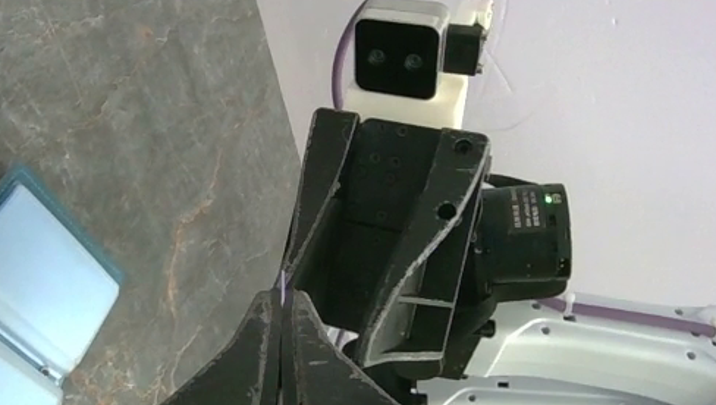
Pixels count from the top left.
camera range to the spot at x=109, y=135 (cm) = 43.3
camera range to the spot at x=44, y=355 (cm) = 32.8
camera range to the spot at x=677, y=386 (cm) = 43.4
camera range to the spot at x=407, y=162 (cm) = 29.5
